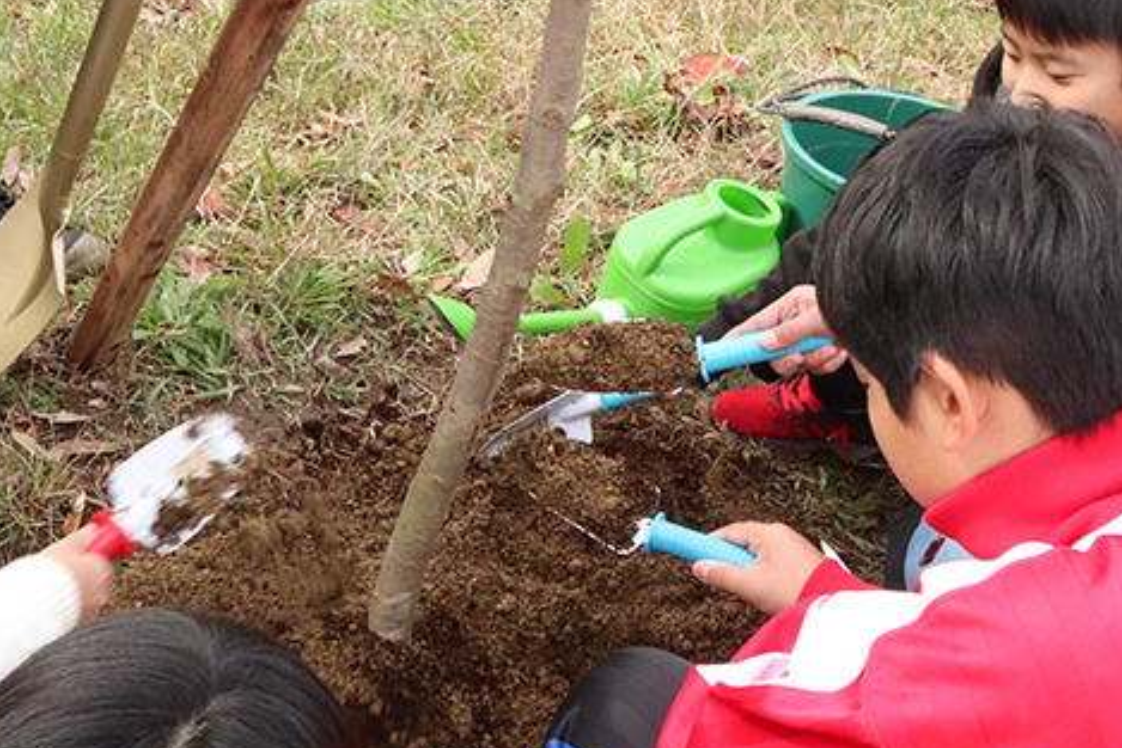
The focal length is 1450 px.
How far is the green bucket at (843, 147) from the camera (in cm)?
261.5
